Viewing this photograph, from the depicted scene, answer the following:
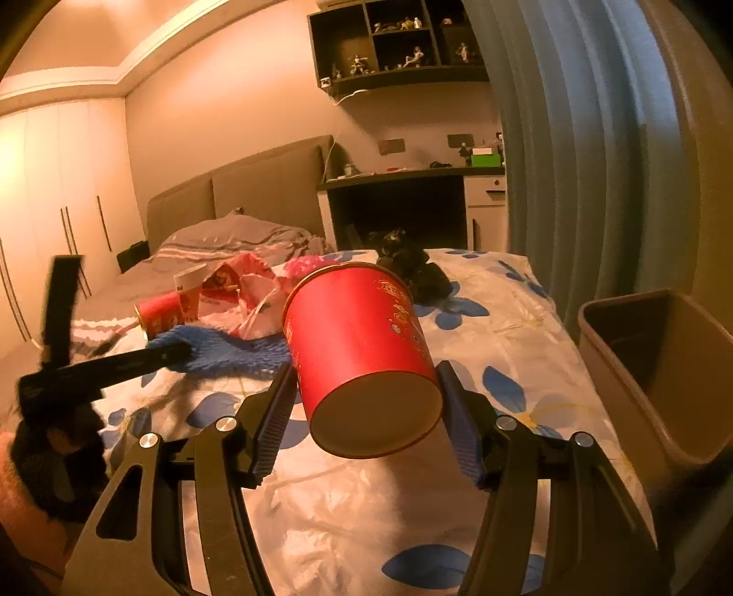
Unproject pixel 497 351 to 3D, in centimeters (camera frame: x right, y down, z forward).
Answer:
(11.6, 4.5, 22.9)

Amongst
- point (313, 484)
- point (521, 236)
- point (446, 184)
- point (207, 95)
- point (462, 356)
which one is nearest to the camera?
point (313, 484)

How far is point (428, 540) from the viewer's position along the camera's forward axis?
0.352ft

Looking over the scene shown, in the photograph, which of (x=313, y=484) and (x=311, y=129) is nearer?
(x=313, y=484)

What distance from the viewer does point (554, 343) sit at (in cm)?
23.9

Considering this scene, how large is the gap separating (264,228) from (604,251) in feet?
5.322

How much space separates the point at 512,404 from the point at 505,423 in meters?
0.130

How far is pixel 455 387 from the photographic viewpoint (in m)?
0.097

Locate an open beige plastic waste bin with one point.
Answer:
(687,412)

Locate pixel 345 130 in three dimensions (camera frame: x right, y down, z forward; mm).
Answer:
(-133, -1131, 1649)

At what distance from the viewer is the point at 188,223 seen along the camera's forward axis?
186.1 centimetres

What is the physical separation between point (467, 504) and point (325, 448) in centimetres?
9.5

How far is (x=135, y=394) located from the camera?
0.226 metres

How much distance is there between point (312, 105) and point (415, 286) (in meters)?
1.883

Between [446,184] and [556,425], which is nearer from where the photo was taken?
[556,425]

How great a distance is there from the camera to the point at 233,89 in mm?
1547

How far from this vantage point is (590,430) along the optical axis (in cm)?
14.9

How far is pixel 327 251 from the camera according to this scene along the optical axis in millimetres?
1408
